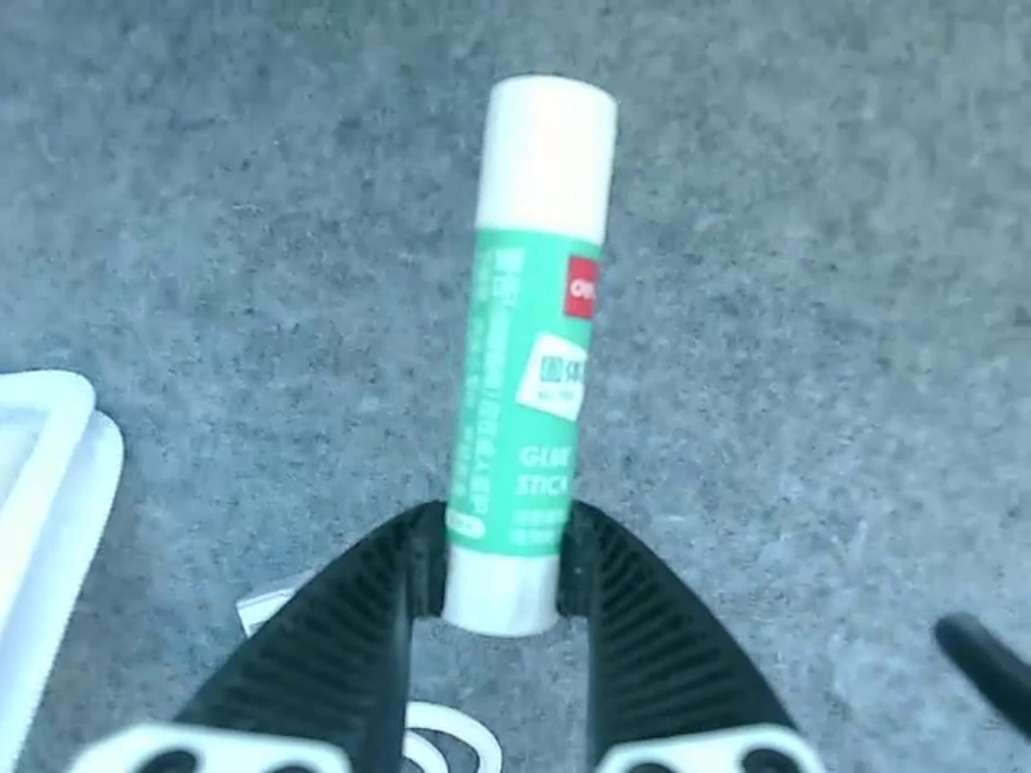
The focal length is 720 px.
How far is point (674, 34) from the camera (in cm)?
17.2
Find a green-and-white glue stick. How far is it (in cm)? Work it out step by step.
Position in the image: (525, 355)
Endpoints: (498, 635), (555, 77)
Size in pixels = sqrt((555 - 498)^2 + (635 - 77)^2) = 561 px
True size ≈ 8.9 cm
Depth = focal length * true size / size in pixels = 720 * 8.9 / 561 = 11.4 cm
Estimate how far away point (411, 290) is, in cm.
18.5
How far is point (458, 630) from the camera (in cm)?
19.2
